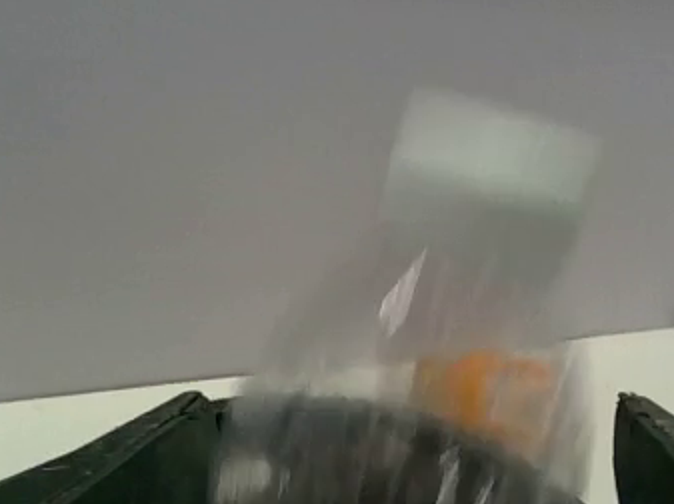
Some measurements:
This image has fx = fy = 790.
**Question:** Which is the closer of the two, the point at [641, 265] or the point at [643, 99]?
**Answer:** The point at [643, 99]

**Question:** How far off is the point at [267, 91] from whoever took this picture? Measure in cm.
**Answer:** About 51.8 cm

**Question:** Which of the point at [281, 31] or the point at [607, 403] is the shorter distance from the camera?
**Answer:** The point at [281, 31]

